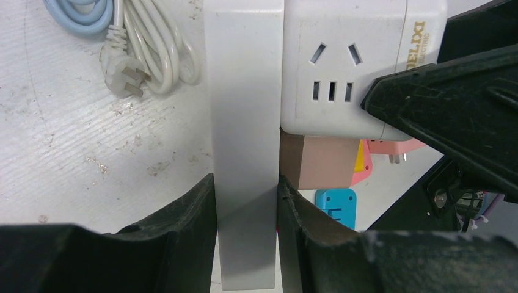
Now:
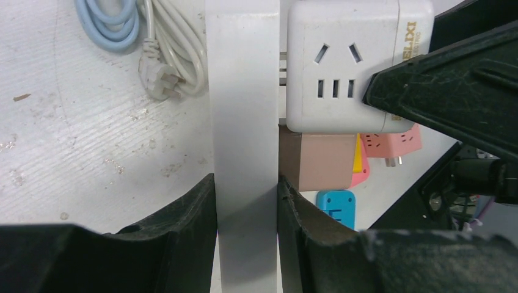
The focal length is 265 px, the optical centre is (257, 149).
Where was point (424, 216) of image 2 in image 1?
[428, 213]
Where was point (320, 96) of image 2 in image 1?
[315, 99]
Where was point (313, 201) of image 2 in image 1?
[312, 200]
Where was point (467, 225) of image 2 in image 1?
[472, 222]
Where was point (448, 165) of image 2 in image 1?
[454, 160]
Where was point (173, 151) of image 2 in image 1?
[161, 148]
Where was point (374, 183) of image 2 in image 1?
[376, 180]
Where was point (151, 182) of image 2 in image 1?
[137, 181]
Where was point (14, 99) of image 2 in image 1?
out of view
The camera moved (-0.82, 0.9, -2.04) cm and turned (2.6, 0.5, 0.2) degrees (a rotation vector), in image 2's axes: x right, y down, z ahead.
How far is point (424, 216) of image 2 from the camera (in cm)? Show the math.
Match in image 1: (428, 213)
Lens distortion: small
Without the rotation = (428, 213) rotated by (-2.6, -0.5, -0.2) degrees = (427, 225)
Disparity in y = 225 - 216 = 9 px, too small to triangulate
Depth by eye: about 44.2 cm
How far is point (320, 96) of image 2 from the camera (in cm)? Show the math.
Match in image 1: (315, 99)
Lens distortion: small
Without the rotation = (315, 99) rotated by (-2.6, -0.5, -0.2) degrees = (312, 111)
Disparity in y = 111 - 96 = 15 px
Pixels from centre = 111 - 149 = -38 px
Depth = (focal length * move down - pixels from centre * move ahead) / disparity = (265 * 0.9 - (-38) * (-2.04)) / 15 = (238.5 - 77.52) / 15 = 160.98 / 15 = 10.7 cm
